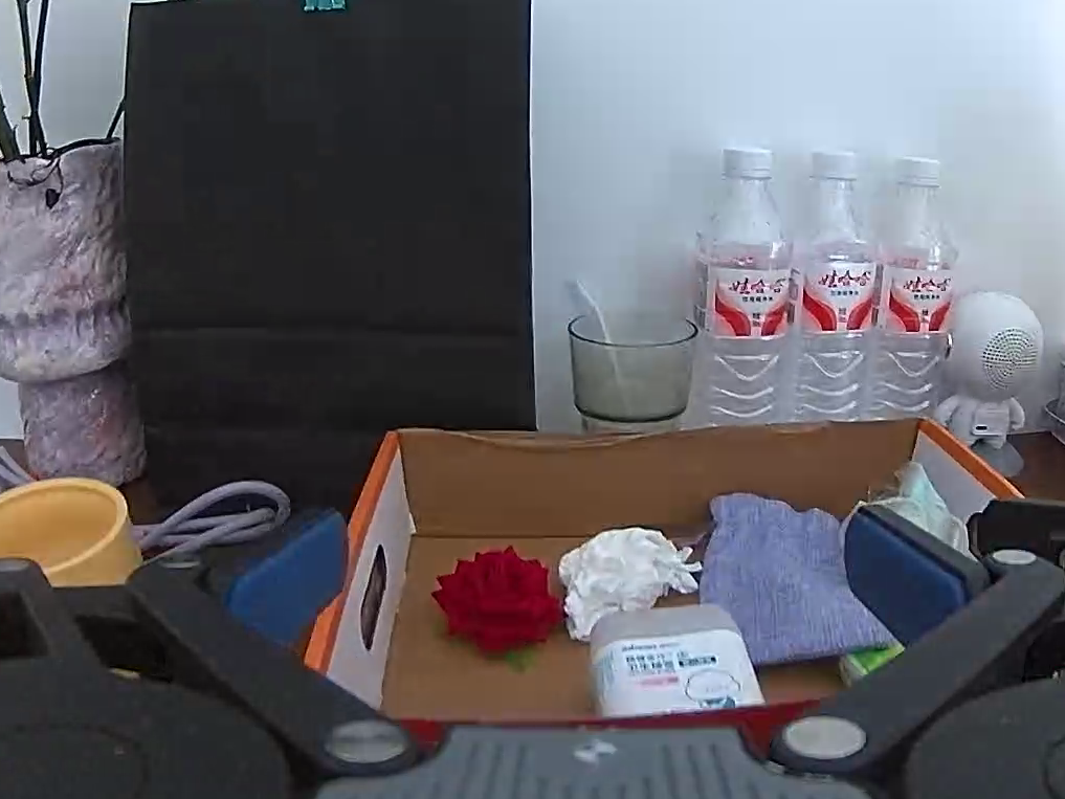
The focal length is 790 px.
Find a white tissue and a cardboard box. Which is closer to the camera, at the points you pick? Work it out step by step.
White tissue: at (622, 571), depth ≈ 37.9 cm
Cardboard box: at (442, 495), depth ≈ 44.2 cm
Compare the depths: 37.9 < 44.2
Closer to the camera: white tissue
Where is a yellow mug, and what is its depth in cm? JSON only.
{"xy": [64, 524], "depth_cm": 32.6}
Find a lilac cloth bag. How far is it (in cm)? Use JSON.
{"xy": [773, 567], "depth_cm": 38.5}
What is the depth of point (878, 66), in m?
0.52
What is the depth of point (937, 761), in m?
0.05
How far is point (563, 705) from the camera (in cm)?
31.7
